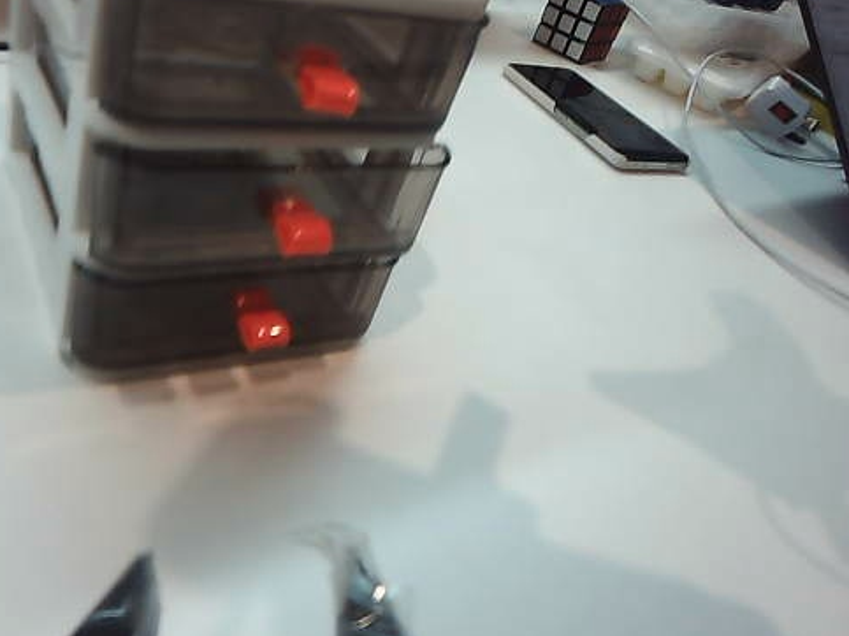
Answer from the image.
Straight-line distance, gripper fingertips to the drawer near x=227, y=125? I need it in centimeters.
17.9 cm
